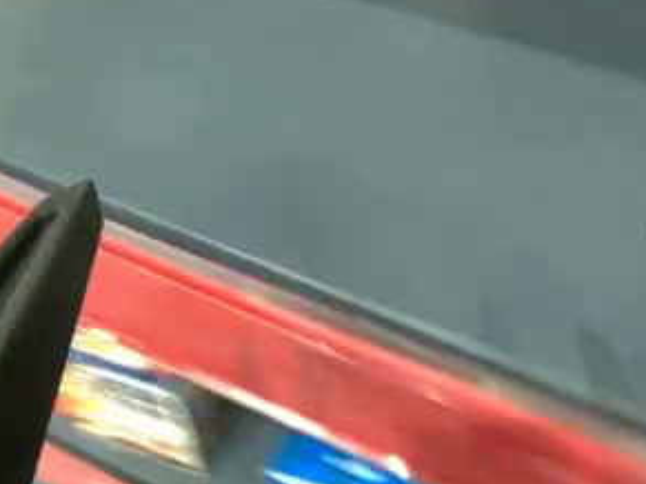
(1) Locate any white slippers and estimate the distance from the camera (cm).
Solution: white slippers not found
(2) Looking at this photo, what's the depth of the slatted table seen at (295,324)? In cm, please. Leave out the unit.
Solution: no slatted table in view
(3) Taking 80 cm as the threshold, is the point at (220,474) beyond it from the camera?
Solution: no
